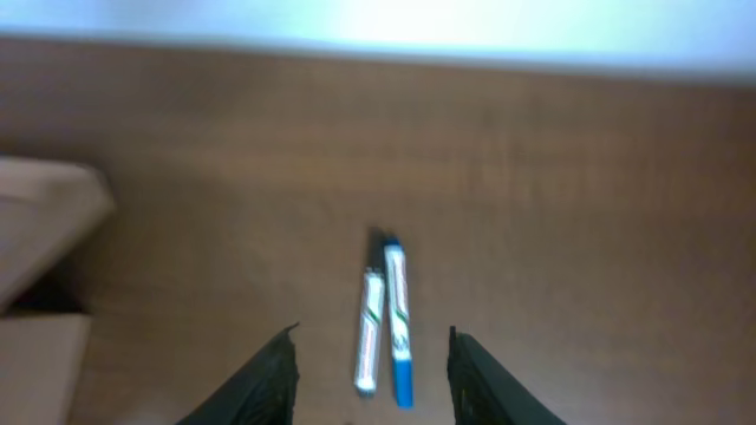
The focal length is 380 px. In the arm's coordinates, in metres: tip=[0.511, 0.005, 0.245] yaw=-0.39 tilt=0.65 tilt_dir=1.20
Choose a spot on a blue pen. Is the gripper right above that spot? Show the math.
Blue pen: pixel (392, 249)
Spot straight below the gripper: (379, 311)
Offset right in the picture ≈ 0.011 m
Offset up in the picture ≈ 0.054 m
Picture right, in the arm's axes = (cos(yaw), sin(yaw)) = (cos(-0.39), sin(-0.39)) = (0.925, -0.380)
Picture up, in the arm's axes = (-sin(yaw), cos(yaw)) = (0.380, 0.925)
Move = offset right * picture right + offset up * picture up = 0.011 * (0.925, -0.380) + 0.054 * (0.380, 0.925) = (0.031, 0.046) m
New position = tip + move = (0.511, 0.005) + (0.031, 0.046) = (0.542, 0.051) m
Distance to move = sqrt(0.031^2 + 0.046^2) = 0.055 m
Lined up (within 0.02 m)? 0.055 >= 0.02, so no
